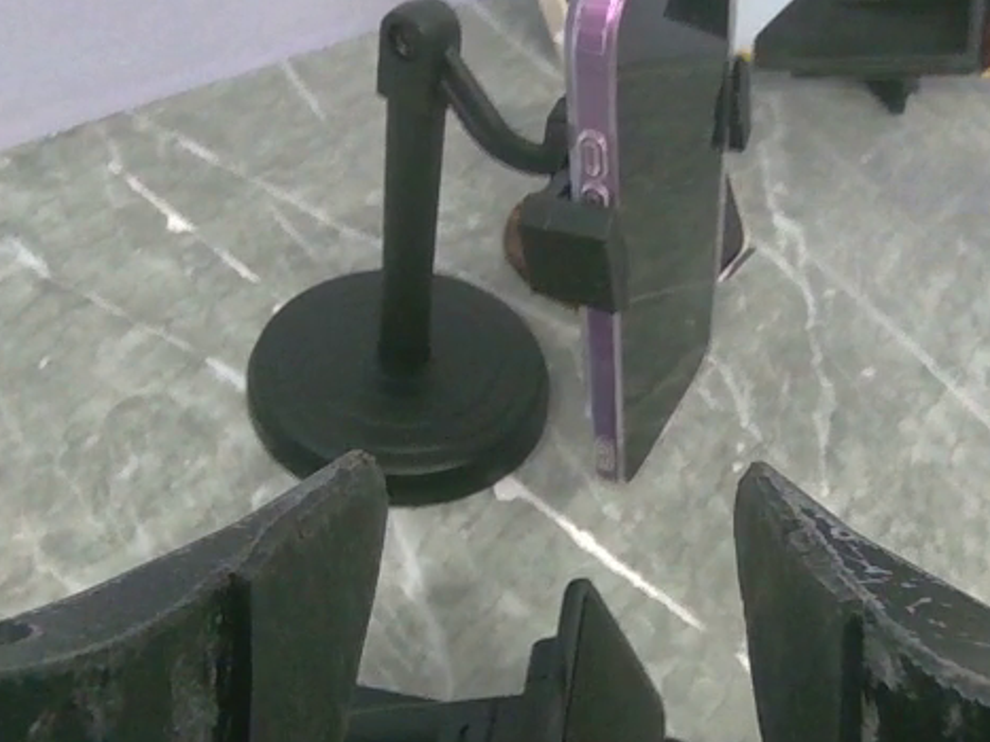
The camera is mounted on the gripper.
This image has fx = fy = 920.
- To get the purple-backed phone at <651, 11> out of the picture by the longest sideways route, do I slide it right or left?
= left
- To tow the purple-backed phone at <651, 11> closer to the centre of the photo, which side of it should the rope be tied to, left or right?
= left
